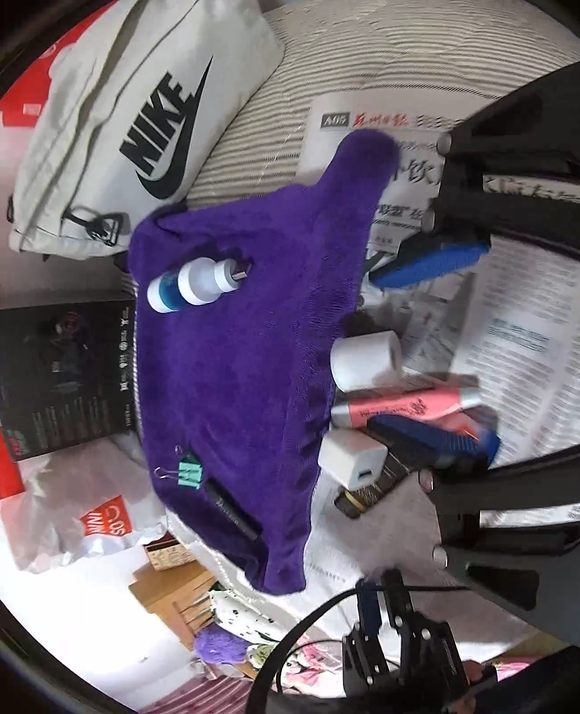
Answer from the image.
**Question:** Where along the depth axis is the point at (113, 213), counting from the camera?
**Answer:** about 0.187 metres

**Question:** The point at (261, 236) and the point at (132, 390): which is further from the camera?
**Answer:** the point at (132, 390)

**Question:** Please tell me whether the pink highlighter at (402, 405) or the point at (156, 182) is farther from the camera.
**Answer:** the point at (156, 182)

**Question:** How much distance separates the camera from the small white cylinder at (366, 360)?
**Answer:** about 0.130 metres

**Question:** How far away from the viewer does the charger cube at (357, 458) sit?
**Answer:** about 0.134 metres

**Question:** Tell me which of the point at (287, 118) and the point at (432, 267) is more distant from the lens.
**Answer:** the point at (287, 118)

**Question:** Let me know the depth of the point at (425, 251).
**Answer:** about 0.075 metres

